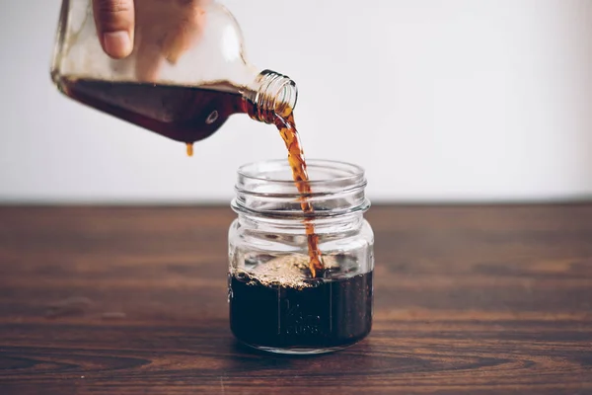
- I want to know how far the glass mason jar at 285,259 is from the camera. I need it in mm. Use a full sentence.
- In this image, the depth of the glass mason jar at 285,259 is roughly 513mm.
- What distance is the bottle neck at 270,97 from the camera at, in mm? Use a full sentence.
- The z-distance from the camera to the bottle neck at 270,97 is 509mm.
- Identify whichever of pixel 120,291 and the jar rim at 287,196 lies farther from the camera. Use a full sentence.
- Of pixel 120,291 and the jar rim at 287,196, the one sitting further away is pixel 120,291.
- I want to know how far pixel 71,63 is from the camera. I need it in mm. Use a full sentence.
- From the lens, pixel 71,63 is about 517mm away.
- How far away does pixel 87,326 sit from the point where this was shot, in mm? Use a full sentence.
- Pixel 87,326 sits 548mm from the camera.
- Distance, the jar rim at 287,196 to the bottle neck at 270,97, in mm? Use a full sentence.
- A straight line from the jar rim at 287,196 to the bottle neck at 270,97 would be 47mm long.
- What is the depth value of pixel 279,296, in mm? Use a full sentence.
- The range from the camera to pixel 279,296 is 497mm.
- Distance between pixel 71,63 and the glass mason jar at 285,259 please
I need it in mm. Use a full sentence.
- The estimated distance from the glass mason jar at 285,259 to pixel 71,63 is 138mm.
